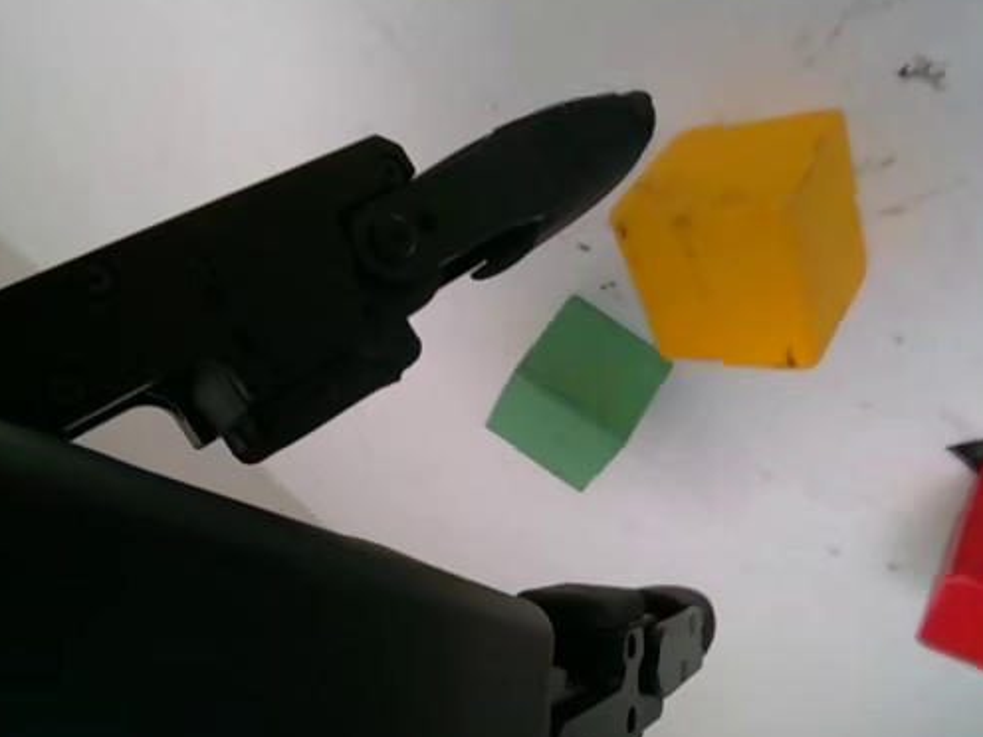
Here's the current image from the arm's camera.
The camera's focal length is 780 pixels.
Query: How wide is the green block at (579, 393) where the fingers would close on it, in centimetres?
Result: It measures about 4.9 cm.
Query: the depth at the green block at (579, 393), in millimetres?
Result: It's 289 mm away.
